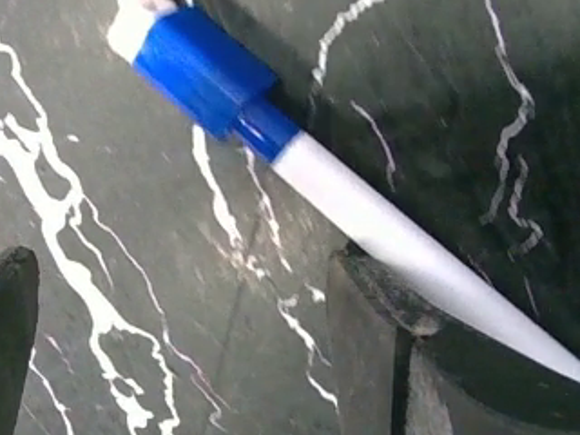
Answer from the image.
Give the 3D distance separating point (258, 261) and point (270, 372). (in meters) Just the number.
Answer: 0.028
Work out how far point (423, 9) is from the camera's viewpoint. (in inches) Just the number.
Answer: 5.0
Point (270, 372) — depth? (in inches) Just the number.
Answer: 6.9
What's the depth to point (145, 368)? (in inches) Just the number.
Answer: 7.7
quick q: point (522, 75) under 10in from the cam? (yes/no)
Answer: Yes.
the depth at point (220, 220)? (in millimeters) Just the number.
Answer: 164
